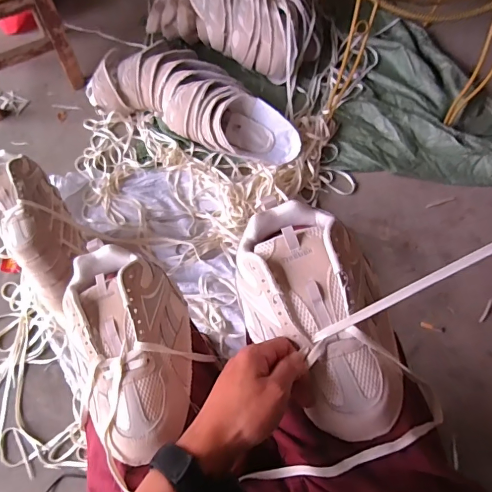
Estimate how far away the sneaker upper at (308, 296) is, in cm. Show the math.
Opposite edges: (279, 203), (362, 440)
Actual span: about 26.0 cm
Span in the image = sqrt((362 - 279)^2 + (440 - 203)^2) = 251 px
Focal length: about 400 px
Depth = focal length * actual span / span in the image = 400 * 26.0 / 251 = 41.4 cm
